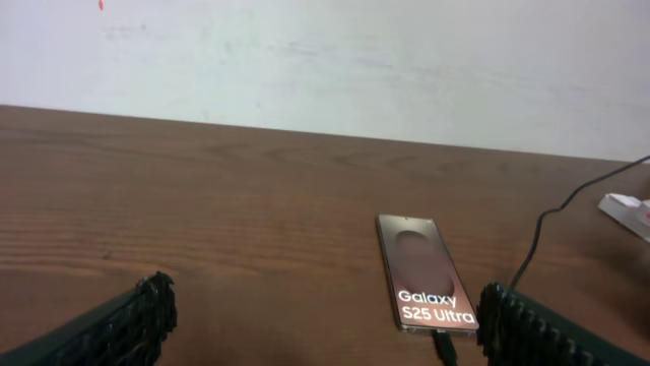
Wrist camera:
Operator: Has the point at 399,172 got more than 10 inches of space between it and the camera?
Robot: Yes.
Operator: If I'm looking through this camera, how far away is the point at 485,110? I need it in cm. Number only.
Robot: 65.9
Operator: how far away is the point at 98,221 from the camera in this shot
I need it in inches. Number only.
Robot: 13.2
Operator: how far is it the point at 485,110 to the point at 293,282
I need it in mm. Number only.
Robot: 549
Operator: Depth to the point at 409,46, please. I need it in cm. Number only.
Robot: 56.6
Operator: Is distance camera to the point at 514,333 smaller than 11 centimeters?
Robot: Yes.
